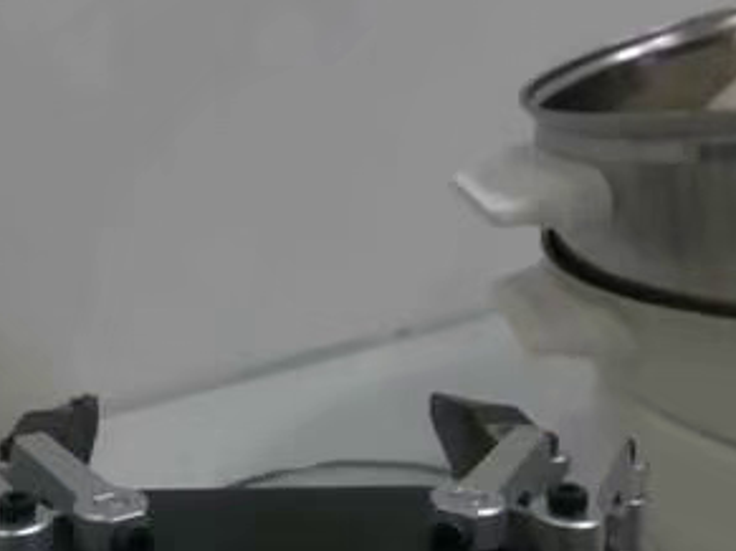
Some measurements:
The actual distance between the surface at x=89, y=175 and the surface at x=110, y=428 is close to 21.2 cm.
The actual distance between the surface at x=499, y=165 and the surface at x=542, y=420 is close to 22.9 cm.
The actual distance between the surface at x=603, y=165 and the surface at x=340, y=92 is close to 36.9 cm.
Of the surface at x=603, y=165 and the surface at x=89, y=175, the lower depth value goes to the surface at x=603, y=165.
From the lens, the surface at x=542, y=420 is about 56.0 cm away.
